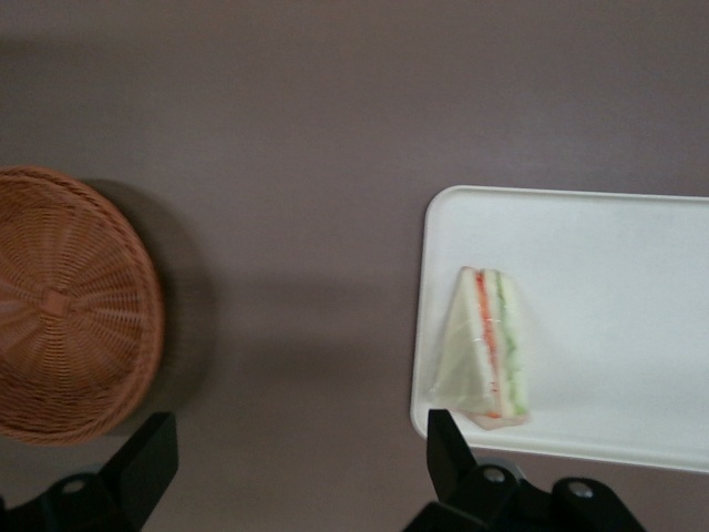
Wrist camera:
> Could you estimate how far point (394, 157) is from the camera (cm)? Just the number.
43.1
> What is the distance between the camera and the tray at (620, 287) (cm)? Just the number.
41.4
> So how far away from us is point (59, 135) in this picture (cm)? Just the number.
47.2
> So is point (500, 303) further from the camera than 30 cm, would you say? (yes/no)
Yes.
